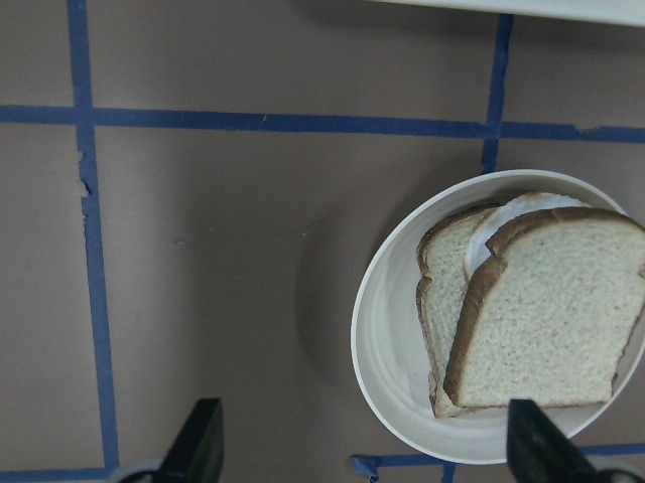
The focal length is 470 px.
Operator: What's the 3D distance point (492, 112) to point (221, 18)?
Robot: 6.6 inches.
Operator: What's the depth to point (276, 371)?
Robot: 12.5 inches.
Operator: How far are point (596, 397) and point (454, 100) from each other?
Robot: 8.5 inches.
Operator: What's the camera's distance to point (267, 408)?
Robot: 12.7 inches.
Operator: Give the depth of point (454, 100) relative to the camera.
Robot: 11.1 inches.
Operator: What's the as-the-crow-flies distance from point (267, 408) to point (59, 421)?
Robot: 5.4 inches.
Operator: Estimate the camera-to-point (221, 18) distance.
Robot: 10.1 inches.
